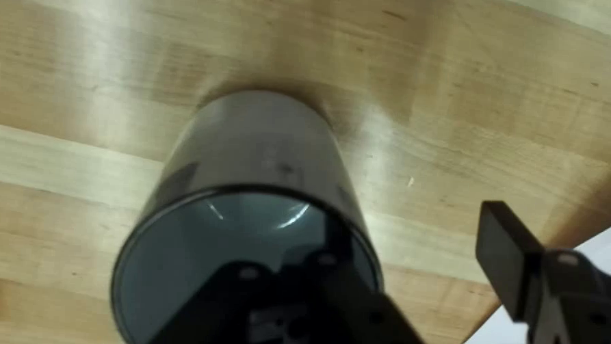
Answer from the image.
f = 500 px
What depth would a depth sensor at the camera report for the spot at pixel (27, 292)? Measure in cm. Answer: 25.0cm
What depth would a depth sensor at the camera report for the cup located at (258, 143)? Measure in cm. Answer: 16.0cm
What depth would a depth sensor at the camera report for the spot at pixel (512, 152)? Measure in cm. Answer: 22.4cm
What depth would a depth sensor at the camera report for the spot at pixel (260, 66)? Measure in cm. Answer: 20.4cm
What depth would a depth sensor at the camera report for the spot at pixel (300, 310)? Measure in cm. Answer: 11.5cm
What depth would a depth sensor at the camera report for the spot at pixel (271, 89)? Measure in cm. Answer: 20.8cm
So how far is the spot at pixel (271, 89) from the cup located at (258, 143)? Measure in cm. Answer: 5.4cm
